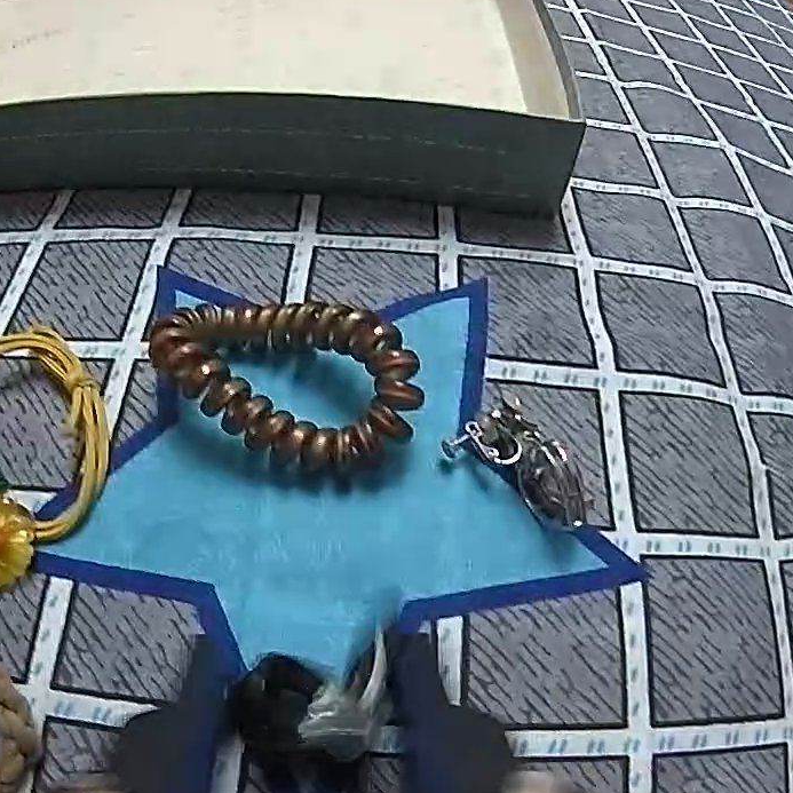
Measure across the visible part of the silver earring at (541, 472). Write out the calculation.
Real span ≈ 3.0 cm
Opposite edges: (469, 422), (586, 503)
Span in the image = √((586 - 469)² + (503 - 422)²) = 142 px
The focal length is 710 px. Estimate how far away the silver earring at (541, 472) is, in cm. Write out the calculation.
Depth = focal length × real span / span in the image = 710 × 3.0 / 142 = 15.0 cm
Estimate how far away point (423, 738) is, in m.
0.091
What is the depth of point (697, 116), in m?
0.233
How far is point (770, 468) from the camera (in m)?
0.149
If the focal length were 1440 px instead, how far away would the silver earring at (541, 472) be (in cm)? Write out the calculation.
Depth = focal length × real span / span in the image = 1440 × 3.0 / 142 = 30.4 cm
